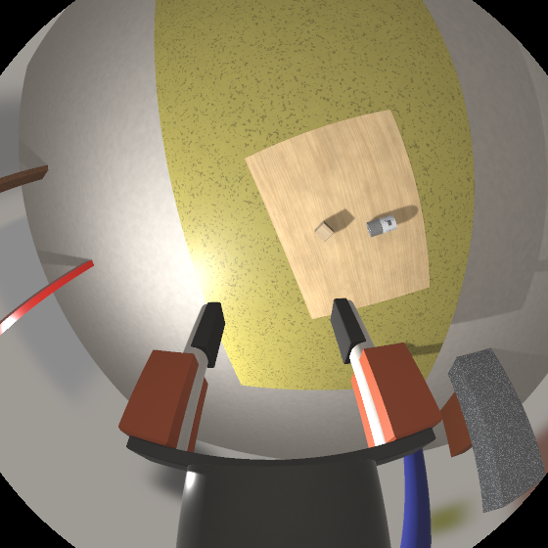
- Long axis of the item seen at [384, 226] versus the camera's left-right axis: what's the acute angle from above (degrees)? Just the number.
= 24
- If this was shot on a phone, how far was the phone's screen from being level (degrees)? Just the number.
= 29
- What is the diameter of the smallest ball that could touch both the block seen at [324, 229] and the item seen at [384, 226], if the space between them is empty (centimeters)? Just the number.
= 7
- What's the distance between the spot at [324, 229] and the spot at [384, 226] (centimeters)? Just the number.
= 13
